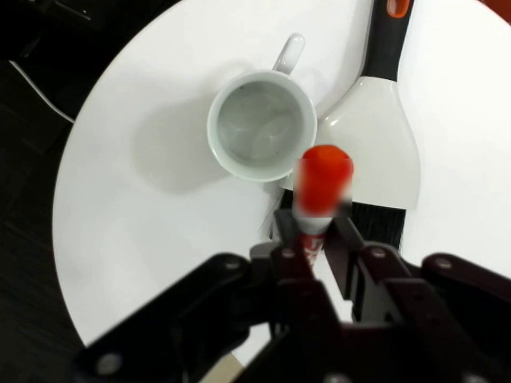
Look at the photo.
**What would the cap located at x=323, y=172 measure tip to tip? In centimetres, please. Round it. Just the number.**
3

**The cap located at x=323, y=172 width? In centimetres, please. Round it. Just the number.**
2

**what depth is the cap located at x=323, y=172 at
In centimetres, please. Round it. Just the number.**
14

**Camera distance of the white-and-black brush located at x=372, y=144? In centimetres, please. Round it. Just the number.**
42

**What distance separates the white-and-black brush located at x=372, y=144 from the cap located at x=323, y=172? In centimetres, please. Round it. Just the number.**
31

